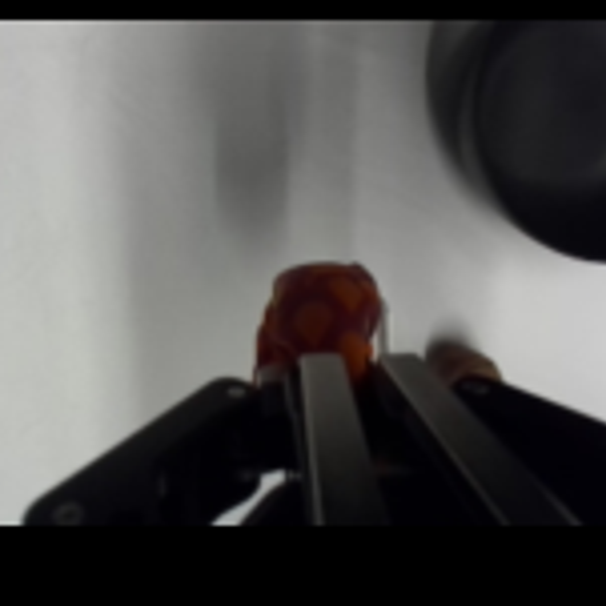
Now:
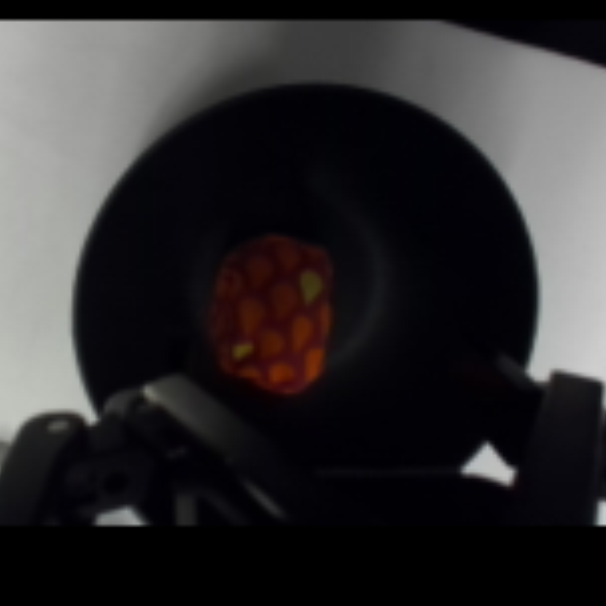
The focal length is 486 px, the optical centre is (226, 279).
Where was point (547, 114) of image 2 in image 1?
out of view
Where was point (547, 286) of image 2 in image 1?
out of view
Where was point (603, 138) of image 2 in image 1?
out of view
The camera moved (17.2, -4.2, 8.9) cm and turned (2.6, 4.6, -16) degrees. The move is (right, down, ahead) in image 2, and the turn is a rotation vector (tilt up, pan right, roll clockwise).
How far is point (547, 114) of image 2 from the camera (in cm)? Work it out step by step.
Same point in image 1: out of view, so can't triangulate
Depth ≈ 23.3 cm
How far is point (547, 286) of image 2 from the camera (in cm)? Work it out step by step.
Same point in image 1: out of view, so can't triangulate
Depth ≈ 25.0 cm
